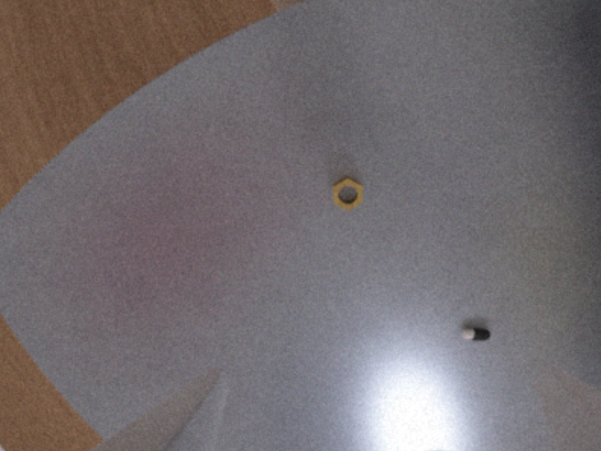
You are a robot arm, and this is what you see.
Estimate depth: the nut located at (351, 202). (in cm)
39.3 cm
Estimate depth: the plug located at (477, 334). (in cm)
43.4 cm
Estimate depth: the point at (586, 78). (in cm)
31.9 cm
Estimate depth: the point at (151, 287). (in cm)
47.2 cm
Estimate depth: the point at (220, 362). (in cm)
50.4 cm
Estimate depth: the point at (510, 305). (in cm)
43.0 cm
